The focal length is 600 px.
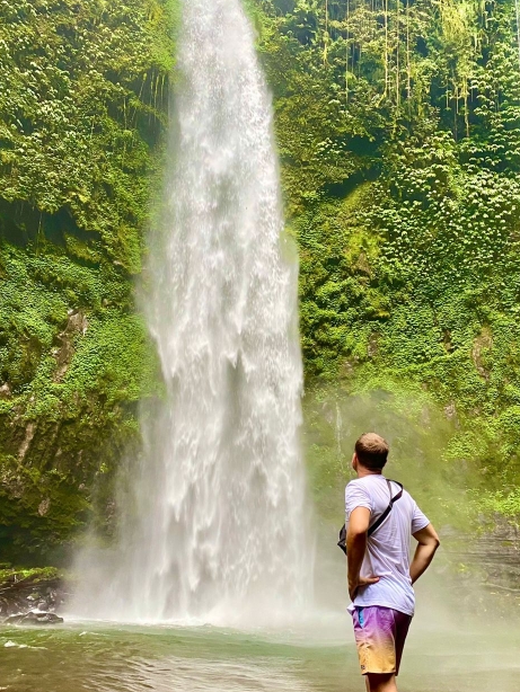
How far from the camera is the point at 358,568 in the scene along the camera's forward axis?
2300 millimetres

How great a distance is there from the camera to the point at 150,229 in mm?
14413

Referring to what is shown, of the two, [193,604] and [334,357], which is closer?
[193,604]

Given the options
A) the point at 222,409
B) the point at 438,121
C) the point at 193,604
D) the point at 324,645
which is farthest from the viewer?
the point at 438,121

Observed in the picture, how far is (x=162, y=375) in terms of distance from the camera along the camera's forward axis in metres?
12.9

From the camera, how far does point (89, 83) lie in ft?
48.0

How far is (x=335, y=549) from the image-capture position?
39.8ft

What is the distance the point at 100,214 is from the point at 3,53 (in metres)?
3.84

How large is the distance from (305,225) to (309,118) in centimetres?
311

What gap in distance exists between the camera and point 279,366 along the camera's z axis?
13.3 meters

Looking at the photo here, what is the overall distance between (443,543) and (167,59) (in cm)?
1338

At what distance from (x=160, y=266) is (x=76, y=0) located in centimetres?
681

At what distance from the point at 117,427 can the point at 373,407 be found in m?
5.54

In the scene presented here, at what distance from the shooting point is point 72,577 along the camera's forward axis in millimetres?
11026

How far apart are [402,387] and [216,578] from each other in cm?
582

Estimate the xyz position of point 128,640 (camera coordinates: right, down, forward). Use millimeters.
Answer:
(-1569, 3515, 7142)

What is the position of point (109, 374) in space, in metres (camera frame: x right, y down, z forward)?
(-3.10, 0.61, 12.73)

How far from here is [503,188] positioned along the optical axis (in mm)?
14782

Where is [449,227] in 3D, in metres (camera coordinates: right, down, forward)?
(4.61, -2.89, 14.64)

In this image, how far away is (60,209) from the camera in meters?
13.4

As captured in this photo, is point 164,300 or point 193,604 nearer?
point 193,604

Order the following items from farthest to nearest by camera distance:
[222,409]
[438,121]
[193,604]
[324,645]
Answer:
1. [438,121]
2. [222,409]
3. [193,604]
4. [324,645]

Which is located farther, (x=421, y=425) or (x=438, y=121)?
(x=438, y=121)
